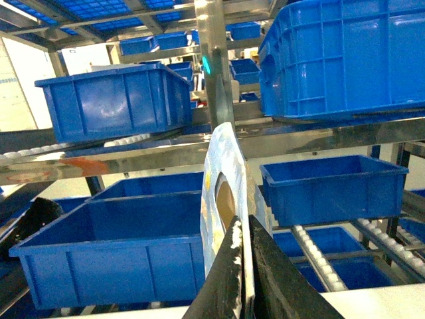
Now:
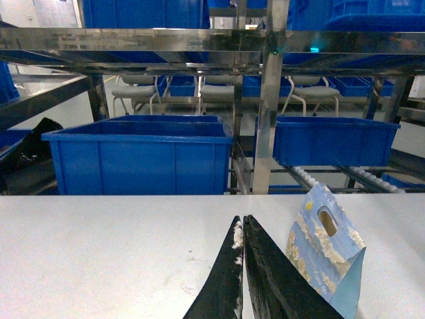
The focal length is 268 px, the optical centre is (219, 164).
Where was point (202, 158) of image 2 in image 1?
[178, 257]
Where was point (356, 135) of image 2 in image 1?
[359, 185]
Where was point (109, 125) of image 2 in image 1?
[96, 206]
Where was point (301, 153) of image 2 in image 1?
[300, 211]
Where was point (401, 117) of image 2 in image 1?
[410, 152]
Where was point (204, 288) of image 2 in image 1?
on the gripper
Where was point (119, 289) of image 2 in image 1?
out of view
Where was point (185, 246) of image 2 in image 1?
out of view
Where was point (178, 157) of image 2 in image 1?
[153, 258]
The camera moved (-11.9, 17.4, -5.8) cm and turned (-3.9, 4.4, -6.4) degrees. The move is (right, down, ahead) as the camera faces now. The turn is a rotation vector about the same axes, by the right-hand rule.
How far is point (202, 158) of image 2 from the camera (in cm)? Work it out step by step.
In image 1: (178, 257)
Lens distortion: small
With the camera's turn undone = (178, 257) rotated by (3.9, -4.4, 6.4) degrees = (149, 232)
Disparity in y = 232 - 158 = 74 px
Pixels from centre = 232 - 164 = 68 px
Depth = (focal length * move down - pixels from centre * move ahead) / disparity = (268 * 17.4 - 68 * (-5.8)) / 74 = (4663.2 - (-394.4)) / 74 = 5057.6 / 74 = 68.3 cm
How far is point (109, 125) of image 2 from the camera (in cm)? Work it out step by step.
In image 1: (96, 206)
Lens distortion: small
With the camera's turn undone = (96, 206) rotated by (3.9, -4.4, 6.4) degrees = (68, 173)
Disparity in y = 173 - 125 = 48 px
Pixels from centre = 173 - 164 = 9 px
Depth = (focal length * move down - pixels from centre * move ahead) / disparity = (268 * 17.4 - 9 * (-5.8)) / 48 = (4663.2 - (-52.2)) / 48 = 4715.4 / 48 = 98.2 cm
